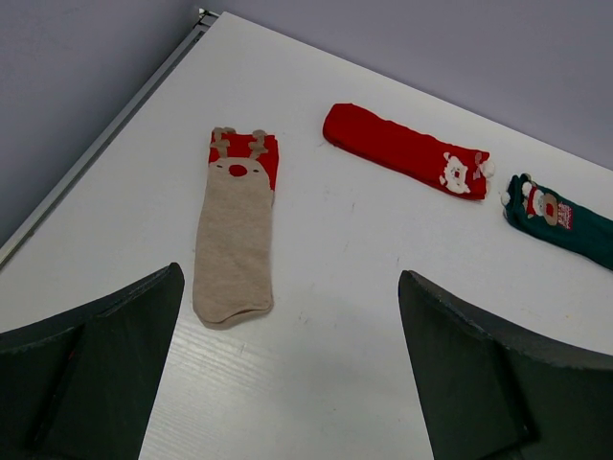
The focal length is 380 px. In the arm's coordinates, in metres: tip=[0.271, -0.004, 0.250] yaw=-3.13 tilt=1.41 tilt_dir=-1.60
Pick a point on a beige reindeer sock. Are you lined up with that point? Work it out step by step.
Beige reindeer sock: pixel (233, 287)
Spot straight below the gripper: (243, 375)
Error right in the picture ≈ -0.019 m
Error up in the picture ≈ 0.082 m
Picture right, in the arm's axes = (cos(yaw), sin(yaw)) = (cos(-3.13), sin(-3.13)) = (-1.000, -0.012)
Picture up, in the arm's axes = (-sin(yaw), cos(yaw)) = (0.012, -1.000)
Move = error right × picture right + error up × picture up = -0.019 × (-1.000, -0.012) + 0.082 × (0.012, -1.000) = (0.020, -0.082) m
Goal = tip + move = (0.271, -0.004) + (0.020, -0.082) = (0.291, -0.086) m
Distance to move = √(0.020² + (-0.082)²) = 0.084 m
Lined up (within 0.02 m)? 0.084 ≥ 0.02, so no
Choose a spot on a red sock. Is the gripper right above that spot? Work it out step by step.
Red sock: pixel (456, 170)
Spot straight below the gripper: (243, 375)
Error right in the picture ≈ 0.264 m
Error up in the picture ≈ 0.276 m
Picture right, in the arm's axes = (cos(yaw), sin(yaw)) = (cos(-3.13), sin(-3.13)) = (-1.000, -0.012)
Picture up, in the arm's axes = (-sin(yaw), cos(yaw)) = (0.012, -1.000)
Move = error right × picture right + error up × picture up = 0.264 × (-1.000, -0.012) + 0.276 × (0.012, -1.000) = (-0.261, -0.279) m
Goal = tip + move = (0.271, -0.004) + (-0.261, -0.279) = (0.010, -0.283) m
Distance to move = √((-0.261)² + (-0.279)²) = 0.382 m
Lined up (within 0.02 m)? 0.382 ≥ 0.02, so no
